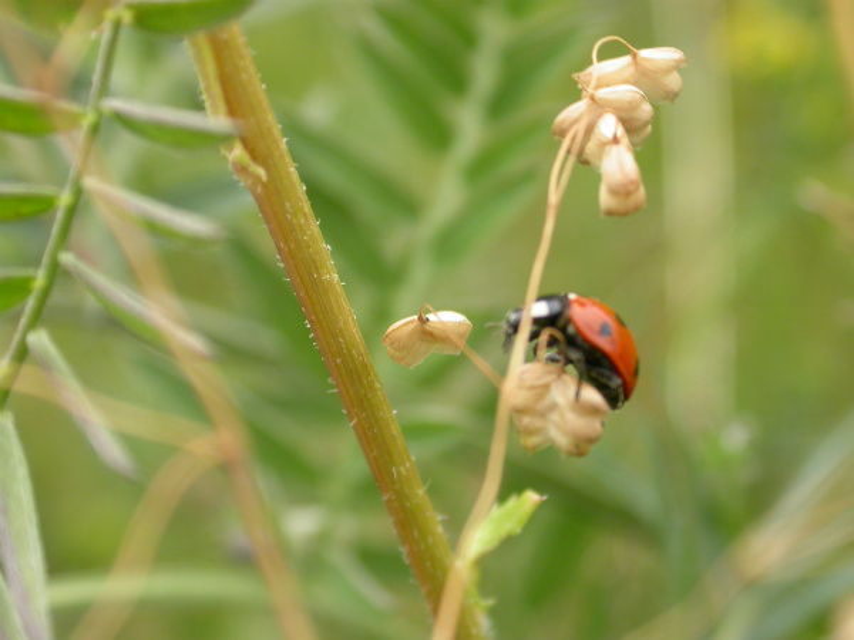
the depth at the dried seed pod at pixel x=639, y=73? Round it.
~7 centimetres
